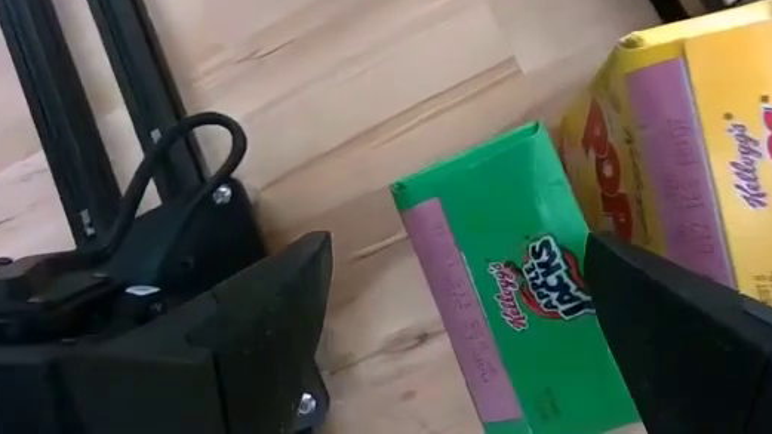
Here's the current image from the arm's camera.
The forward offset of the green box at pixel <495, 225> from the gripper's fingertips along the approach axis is 0.017 metres.
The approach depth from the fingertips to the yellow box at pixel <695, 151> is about 0.009 metres.
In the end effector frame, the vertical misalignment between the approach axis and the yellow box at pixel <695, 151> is 0.022 metres up.
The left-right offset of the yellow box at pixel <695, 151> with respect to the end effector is 0.053 metres right.
